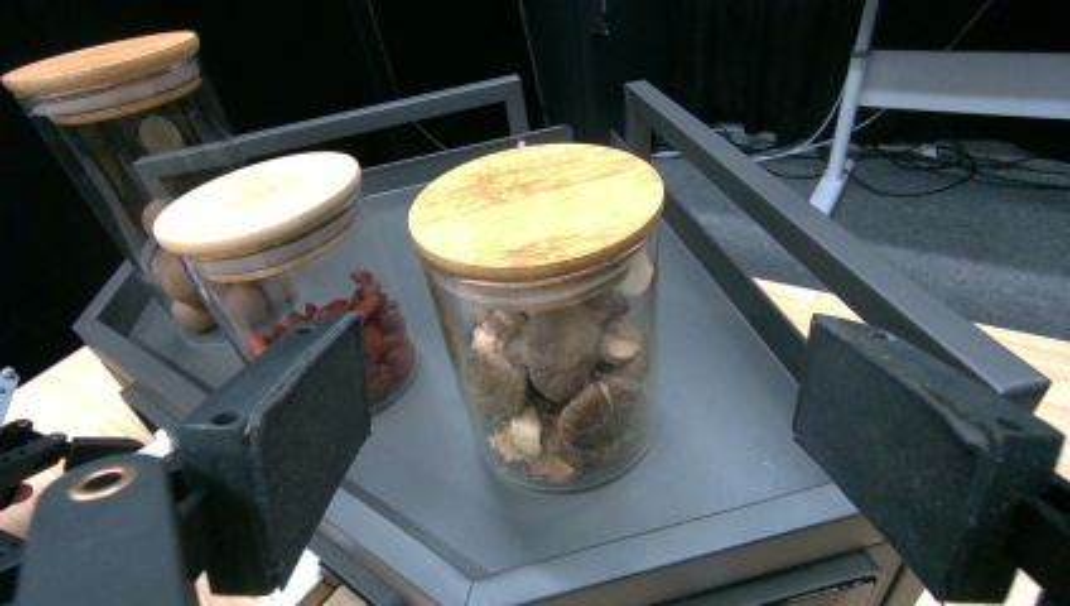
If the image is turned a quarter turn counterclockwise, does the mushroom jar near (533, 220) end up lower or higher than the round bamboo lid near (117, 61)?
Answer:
higher
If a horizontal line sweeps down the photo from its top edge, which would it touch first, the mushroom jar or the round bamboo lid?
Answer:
the round bamboo lid
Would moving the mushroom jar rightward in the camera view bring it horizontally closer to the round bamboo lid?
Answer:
no
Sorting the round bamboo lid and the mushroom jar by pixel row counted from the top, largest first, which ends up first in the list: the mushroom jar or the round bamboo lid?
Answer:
the mushroom jar
